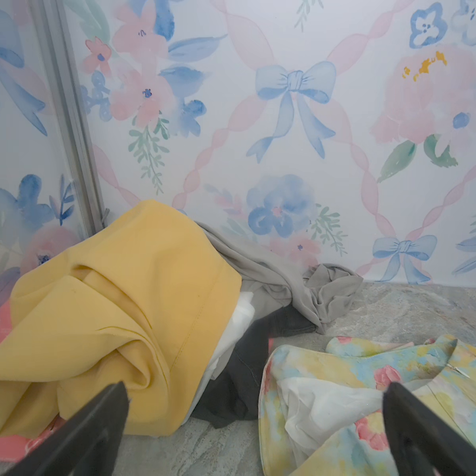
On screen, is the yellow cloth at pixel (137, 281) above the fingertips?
Yes.
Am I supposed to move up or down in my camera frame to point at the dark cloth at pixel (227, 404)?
Go down.
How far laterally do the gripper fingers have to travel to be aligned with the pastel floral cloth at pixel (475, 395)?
Estimate: 25.3 cm to the right.
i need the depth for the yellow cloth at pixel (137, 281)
29.5 cm from the camera.
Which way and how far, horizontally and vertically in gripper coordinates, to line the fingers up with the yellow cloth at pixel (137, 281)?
Move 12.6 cm to the left and 7.9 cm down.
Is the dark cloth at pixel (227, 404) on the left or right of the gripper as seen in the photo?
That's left.
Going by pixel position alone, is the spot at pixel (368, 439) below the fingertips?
Yes.
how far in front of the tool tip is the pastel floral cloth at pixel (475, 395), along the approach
The pastel floral cloth at pixel (475, 395): 13.3 cm.
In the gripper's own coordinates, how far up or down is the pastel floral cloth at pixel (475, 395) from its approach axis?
You'd move 19.0 cm down.
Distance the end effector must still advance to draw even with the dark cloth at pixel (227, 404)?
About 15.3 cm.
